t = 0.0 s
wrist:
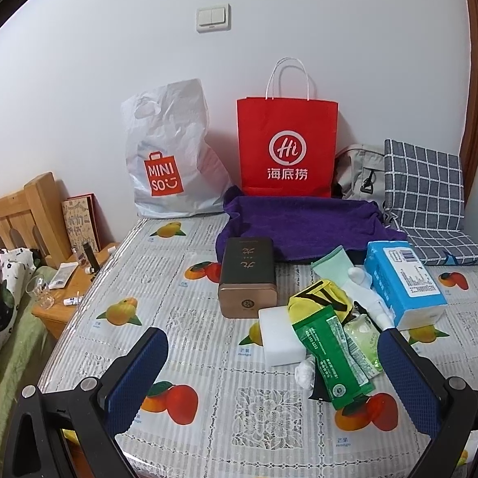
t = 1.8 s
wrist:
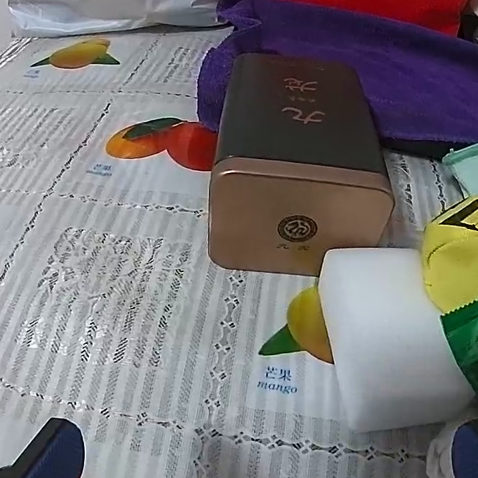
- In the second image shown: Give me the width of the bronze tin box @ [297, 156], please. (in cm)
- Approximately 7.6 cm.
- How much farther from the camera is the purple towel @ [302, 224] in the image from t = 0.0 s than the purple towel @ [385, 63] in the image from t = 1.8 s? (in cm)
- 18.2 cm.
